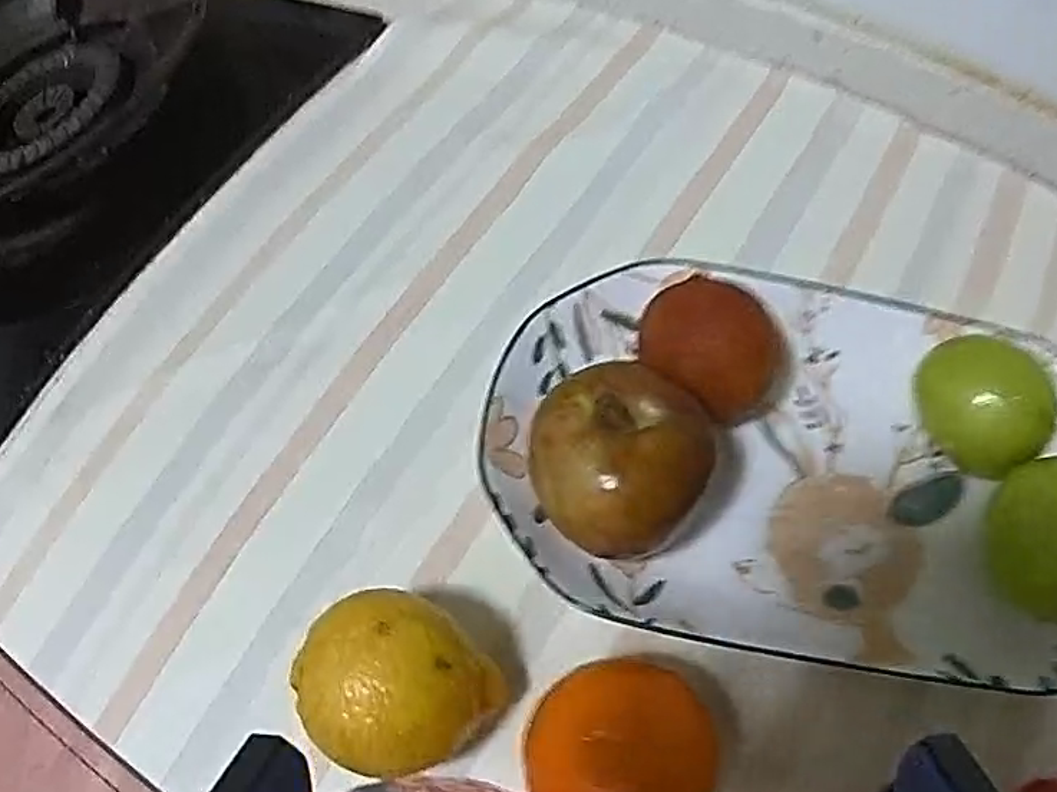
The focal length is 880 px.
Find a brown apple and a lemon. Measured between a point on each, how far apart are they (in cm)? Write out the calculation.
Brown apple: at (620, 444), depth ≈ 28.0 cm
Lemon: at (396, 690), depth ≈ 25.5 cm
Gap across the image ≈ 10.1 cm
Depth gap = 28.0 - 25.5 = 2.5 cm
Straight-line distance = √(gap across the image² + depth gap²) = √(10.1² + 2.5²) = 10.4 cm
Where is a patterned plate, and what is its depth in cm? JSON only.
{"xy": [835, 541], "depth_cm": 32.8}
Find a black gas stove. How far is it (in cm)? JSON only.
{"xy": [22, 101], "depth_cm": 43.2}
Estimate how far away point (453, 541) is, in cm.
33.6
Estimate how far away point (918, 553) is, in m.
0.33
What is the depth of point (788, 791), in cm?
29.7
